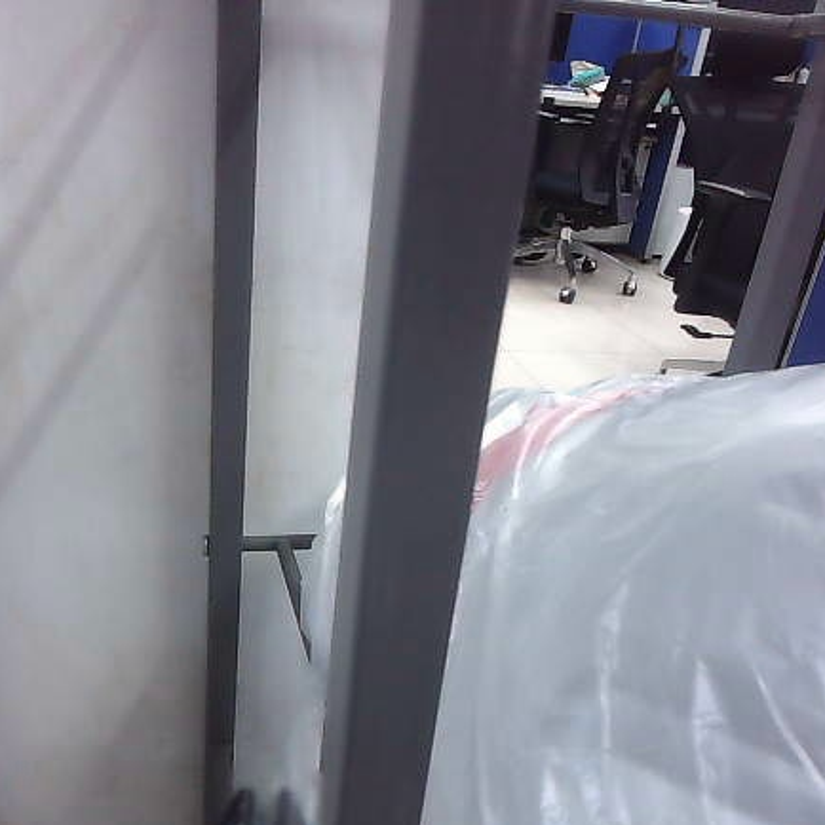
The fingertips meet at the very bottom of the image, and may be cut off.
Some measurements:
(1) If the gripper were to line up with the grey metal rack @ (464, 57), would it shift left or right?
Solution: right
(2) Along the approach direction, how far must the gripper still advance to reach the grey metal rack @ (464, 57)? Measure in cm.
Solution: approx. 7.0 centimeters
